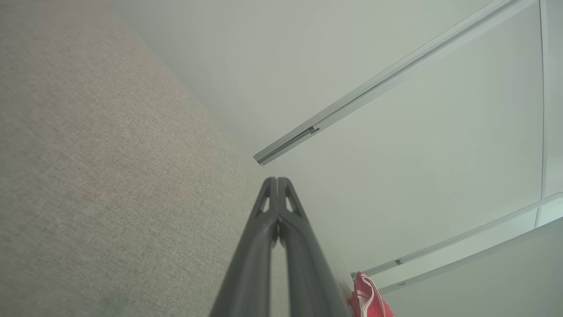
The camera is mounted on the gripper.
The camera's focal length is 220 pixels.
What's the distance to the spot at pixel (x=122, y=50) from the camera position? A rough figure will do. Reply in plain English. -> It's roughly 26 cm from the lens.
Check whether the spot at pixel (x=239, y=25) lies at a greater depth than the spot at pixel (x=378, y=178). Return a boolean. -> false
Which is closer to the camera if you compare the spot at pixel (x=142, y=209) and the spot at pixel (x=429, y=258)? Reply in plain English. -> That would be the spot at pixel (x=142, y=209).
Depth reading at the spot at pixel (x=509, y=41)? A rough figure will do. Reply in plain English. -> Roughly 63 cm from the viewpoint.
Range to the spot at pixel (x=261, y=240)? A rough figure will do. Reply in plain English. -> I'd estimate 7 cm.
